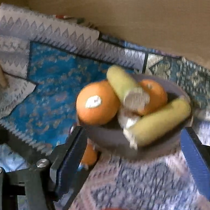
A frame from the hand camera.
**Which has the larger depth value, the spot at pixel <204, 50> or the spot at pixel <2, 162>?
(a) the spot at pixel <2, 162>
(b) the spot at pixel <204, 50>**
(b)

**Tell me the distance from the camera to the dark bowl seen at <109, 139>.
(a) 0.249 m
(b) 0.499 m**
(a)

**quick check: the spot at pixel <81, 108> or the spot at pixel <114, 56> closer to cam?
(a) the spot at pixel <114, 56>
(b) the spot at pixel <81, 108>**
(b)

